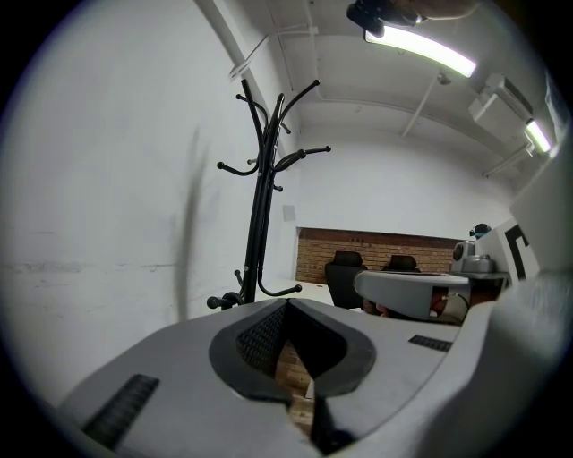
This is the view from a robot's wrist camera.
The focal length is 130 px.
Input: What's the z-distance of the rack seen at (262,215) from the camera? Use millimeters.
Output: 348
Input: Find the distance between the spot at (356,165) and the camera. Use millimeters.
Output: 1791
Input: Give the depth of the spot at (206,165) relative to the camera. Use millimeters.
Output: 497
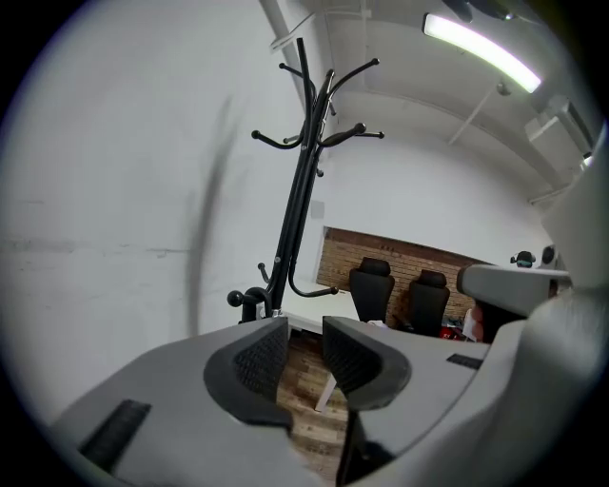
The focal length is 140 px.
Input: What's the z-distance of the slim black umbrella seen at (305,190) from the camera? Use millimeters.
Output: 302
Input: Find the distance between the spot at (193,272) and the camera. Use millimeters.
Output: 388
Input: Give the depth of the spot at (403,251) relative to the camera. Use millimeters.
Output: 1654
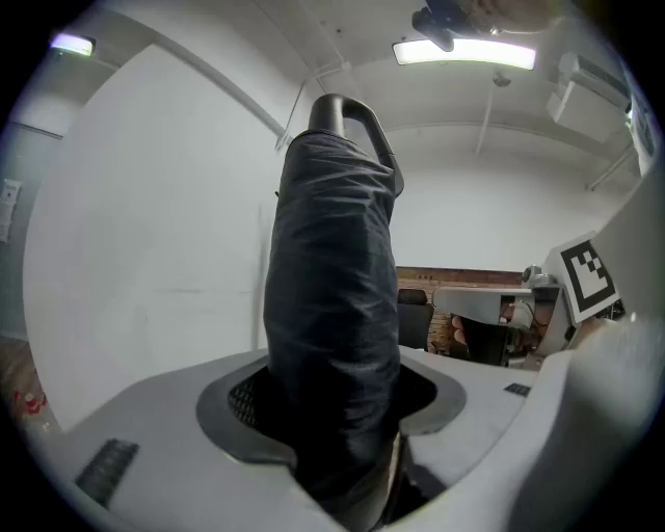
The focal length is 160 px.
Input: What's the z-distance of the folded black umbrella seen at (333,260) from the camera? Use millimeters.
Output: 60
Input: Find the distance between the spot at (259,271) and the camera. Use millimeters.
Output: 921
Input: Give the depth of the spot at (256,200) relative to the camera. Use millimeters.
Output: 870
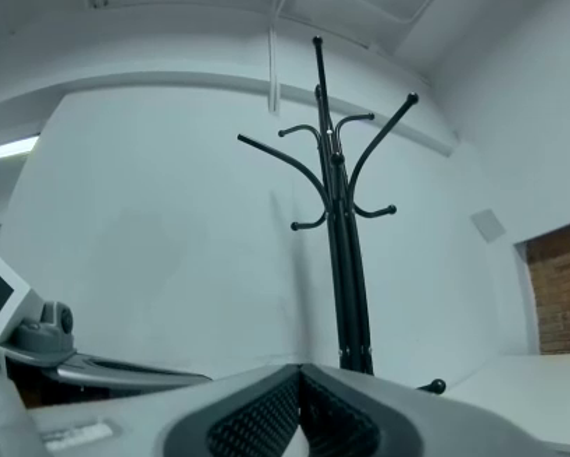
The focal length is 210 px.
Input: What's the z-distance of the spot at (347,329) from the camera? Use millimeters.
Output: 315
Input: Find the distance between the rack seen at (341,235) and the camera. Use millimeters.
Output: 374
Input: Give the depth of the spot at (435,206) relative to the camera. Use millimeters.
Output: 1029
